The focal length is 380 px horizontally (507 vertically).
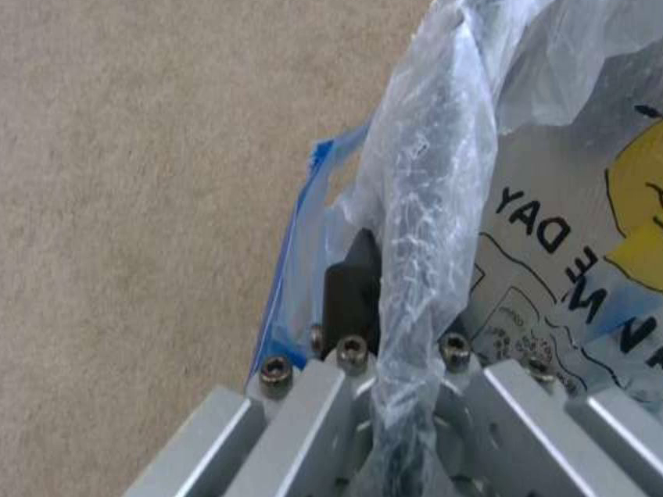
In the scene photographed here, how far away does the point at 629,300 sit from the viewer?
7.74 inches

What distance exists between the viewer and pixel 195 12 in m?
0.52

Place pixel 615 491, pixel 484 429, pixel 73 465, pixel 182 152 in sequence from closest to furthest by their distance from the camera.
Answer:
pixel 615 491
pixel 484 429
pixel 73 465
pixel 182 152

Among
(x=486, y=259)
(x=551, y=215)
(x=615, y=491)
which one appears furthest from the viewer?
(x=486, y=259)

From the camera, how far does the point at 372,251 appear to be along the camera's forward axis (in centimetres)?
14.0

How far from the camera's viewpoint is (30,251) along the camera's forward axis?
391mm

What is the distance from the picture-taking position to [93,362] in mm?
364

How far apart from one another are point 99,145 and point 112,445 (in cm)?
24.3

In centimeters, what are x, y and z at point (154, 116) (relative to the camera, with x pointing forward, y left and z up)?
(45.2, 20.4, 11.4)

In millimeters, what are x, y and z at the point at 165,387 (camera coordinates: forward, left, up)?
(366, 157, -99)

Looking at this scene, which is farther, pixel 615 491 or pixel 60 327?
pixel 60 327

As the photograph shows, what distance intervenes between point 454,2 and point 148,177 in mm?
398

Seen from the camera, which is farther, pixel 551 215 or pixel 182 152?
pixel 182 152

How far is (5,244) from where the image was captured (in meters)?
0.39

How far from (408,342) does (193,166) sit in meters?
0.40

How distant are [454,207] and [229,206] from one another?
1.197 feet

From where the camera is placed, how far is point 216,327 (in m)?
0.39

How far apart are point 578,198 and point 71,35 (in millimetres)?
567

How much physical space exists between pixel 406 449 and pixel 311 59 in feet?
1.55

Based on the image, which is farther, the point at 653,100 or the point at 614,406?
the point at 653,100

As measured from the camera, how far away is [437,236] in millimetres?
94

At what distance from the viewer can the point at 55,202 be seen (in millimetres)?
408

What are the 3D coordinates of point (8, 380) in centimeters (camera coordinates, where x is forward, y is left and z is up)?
(35.7, 29.7, -9.2)
